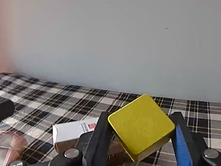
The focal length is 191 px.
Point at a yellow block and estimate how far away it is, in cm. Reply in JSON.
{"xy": [141, 127], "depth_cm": 9.9}
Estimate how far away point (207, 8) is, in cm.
31.9
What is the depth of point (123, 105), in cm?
35.1
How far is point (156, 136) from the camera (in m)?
0.096
